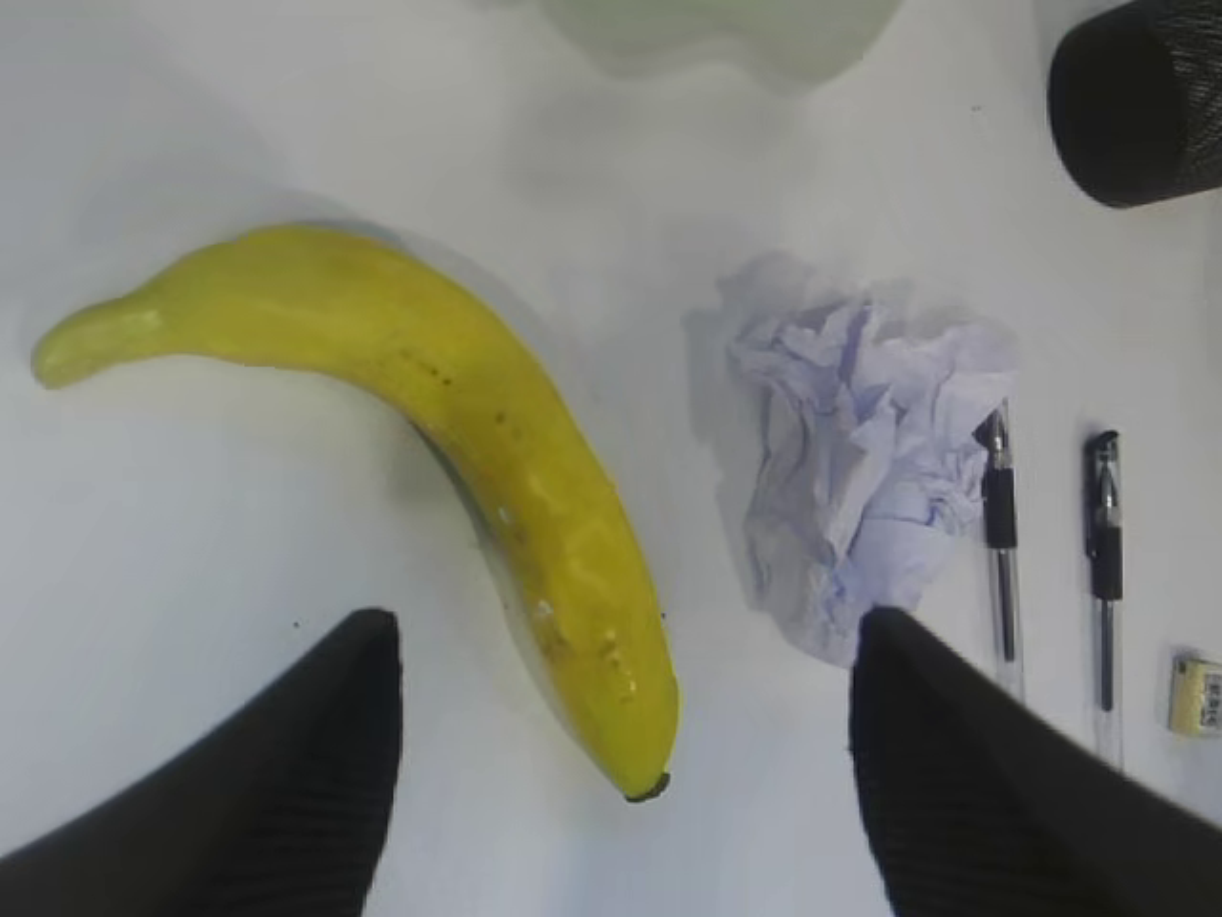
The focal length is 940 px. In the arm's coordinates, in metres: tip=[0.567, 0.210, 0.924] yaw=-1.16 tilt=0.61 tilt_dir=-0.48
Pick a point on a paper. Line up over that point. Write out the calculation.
Paper: at (881, 390)
Spot straight below the gripper: (359, 546)
Error right in the picture ≈ 0.138 m
Error up in the picture ≈ 0.042 m
Picture right, in the arm's axes = (cos(yaw), sin(yaw)) = (cos(-1.16), sin(-1.16)) = (0.399, -0.917)
Picture up, in the arm's axes = (-sin(yaw), cos(yaw)) = (0.917, 0.399)
Move = error right × picture right + error up × picture up = 0.138 × (0.399, -0.917) + 0.042 × (0.917, 0.399) = (0.094, -0.110) m
New position = tip + move = (0.567, 0.210) + (0.094, -0.110) = (0.661, 0.100) m
Distance to move = √(0.094² + (-0.110)²) = 0.145 m
Lined up already (within 0.02 m)? 0.145 ≥ 0.02, so no
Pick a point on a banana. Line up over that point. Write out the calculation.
Banana: at (291, 297)
Spot straight below the gripper: (359, 546)
Error right in the picture ≈ -0.023 m
Error up in the picture ≈ 0.060 m
Picture right, in the arm's axes = (cos(yaw), sin(yaw)) = (cos(-1.16), sin(-1.16)) = (0.399, -0.917)
Picture up, in the arm's axes = (-sin(yaw), cos(yaw)) = (0.917, 0.399)
Move = error right × picture right + error up × picture up = -0.023 × (0.399, -0.917) + 0.060 × (0.917, 0.399) = (0.046, 0.045) m
New position = tip + move = (0.567, 0.210) + (0.046, 0.045) = (0.613, 0.255) m
Distance to move = √(0.046² + 0.045²) = 0.064 m
Lined up already (within 0.02 m)? 0.064 ≥ 0.02, so no
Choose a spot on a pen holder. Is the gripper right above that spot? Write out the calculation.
Pen holder: at (1135, 81)
Spot straight below the gripper: (359, 546)
Error right in the picture ≈ 0.275 m
Error up in the picture ≈ 0.161 m
Picture right, in the arm's axes = (cos(yaw), sin(yaw)) = (cos(-1.16), sin(-1.16)) = (0.399, -0.917)
Picture up, in the arm's axes = (-sin(yaw), cos(yaw)) = (0.917, 0.399)
Move = error right × picture right + error up × picture up = 0.275 × (0.399, -0.917) + 0.161 × (0.917, 0.399) = (0.257, -0.188) m
New position = tip + move = (0.567, 0.210) + (0.257, -0.188) = (0.824, 0.022) m
Distance to move = √(0.257² + (-0.188)²) = 0.318 m
Lined up (within 0.02 m)? 0.318 ≥ 0.02, so no
